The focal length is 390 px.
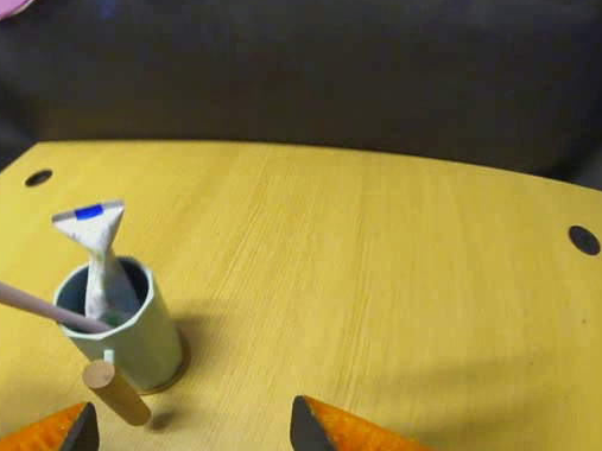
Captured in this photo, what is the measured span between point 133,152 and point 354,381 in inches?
23.00

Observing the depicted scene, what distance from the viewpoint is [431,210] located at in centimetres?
54.0

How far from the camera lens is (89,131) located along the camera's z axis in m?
0.644

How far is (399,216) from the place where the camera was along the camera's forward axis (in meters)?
0.531

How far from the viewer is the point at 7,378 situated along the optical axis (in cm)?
31.8

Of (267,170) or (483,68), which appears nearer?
(483,68)

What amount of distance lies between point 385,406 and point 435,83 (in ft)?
1.568

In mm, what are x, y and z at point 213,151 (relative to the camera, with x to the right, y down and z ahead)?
(-149, -150, 646)

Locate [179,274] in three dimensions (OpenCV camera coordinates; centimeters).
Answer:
(-15.0, 7.0, 45.2)

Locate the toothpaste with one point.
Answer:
(100, 273)

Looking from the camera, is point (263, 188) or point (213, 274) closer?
point (213, 274)

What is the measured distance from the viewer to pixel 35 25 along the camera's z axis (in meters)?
0.466

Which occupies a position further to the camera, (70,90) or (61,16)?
(70,90)

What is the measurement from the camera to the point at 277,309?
0.419 meters

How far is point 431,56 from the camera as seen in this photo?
480 mm

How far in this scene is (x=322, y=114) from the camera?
58.0 cm

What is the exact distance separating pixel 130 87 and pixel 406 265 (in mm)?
548

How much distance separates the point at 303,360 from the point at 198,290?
15.9 cm
